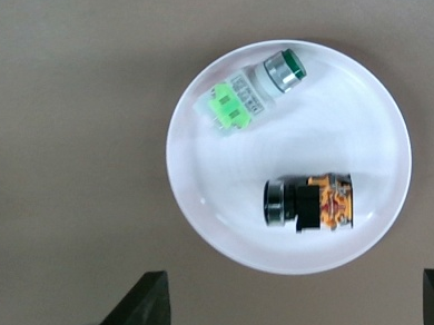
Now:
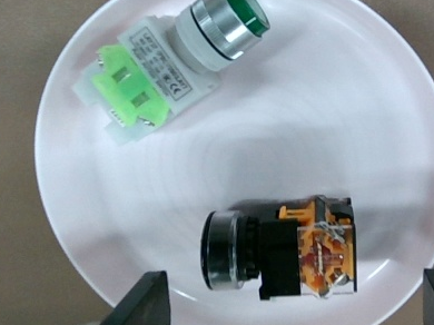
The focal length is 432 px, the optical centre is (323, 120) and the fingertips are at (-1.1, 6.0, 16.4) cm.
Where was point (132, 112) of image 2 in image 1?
[229, 121]
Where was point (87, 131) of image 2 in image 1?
[198, 130]
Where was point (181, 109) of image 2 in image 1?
[257, 120]
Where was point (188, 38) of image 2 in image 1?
[263, 80]
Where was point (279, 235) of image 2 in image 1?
[308, 192]
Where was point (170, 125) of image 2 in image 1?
[243, 128]
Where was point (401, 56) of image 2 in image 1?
[381, 93]
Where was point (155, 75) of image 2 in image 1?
[244, 100]
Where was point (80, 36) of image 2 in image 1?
[199, 77]
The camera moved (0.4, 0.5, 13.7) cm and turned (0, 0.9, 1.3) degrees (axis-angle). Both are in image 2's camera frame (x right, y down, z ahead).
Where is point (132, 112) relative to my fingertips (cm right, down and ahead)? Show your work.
Match in image 1: (229, 121)
Lens distortion: small
Corrected for the turn = (229, 121) rotated by (0, -0.9, -1.3) degrees = (222, 123)
Disparity in x = 222 - 132 = 90 px
Pixels from centre = 222 - 323 = -101 px
Depth = (focal length × move right - pixels from centre × move ahead) / disparity = (432 × 0.4 - (-101) × 13.7) / 90 = (172.8 - (-1383.7)) / 90 = 1556.5 / 90 = 17.3 cm
Right of the camera = (x - centre x) × depth / focal length = (132 - 323) × 17.3 / 432 = -7.6 cm
Down from the camera = (y - centre y) × depth / focal length = (112 - 120) × 17.3 / 432 = -0.3 cm
Offset = (right, down, depth) - fingertips = (-7.6, -0.3, 17.3) - (-1.1, 6.0, 16.4) = (-6.5, -6.3, 0.9) cm
Between the fingers? no
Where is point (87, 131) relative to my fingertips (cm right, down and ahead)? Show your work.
Match in image 1: (198, 130)
Lens distortion: small
Corrected for the turn = (198, 130) rotated by (0, -0.9, -1.3) degrees = (191, 133)
Disparity in x = 191 - 87 = 104 px
Pixels from centre = 191 - 323 = -132 px
Depth = (focal length × move right - pixels from centre × move ahead) / disparity = (432 × 0.4 - (-132) × 13.7) / 104 = (172.8 - (-1808.4)) / 104 = 1981.2 / 104 = 19.1 cm
Right of the camera = (x - centre x) × depth / focal length = (87 - 323) × 19.1 / 432 = -10.4 cm
Down from the camera = (y - centre y) × depth / focal length = (131 - 120) × 19.1 / 432 = 0.5 cm
Offset = (right, down, depth) - fingertips = (-10.4, 0.5, 19.1) - (-1.1, 6.0, 16.4) = (-9.3, -5.5, 2.7) cm
Between the fingers? no
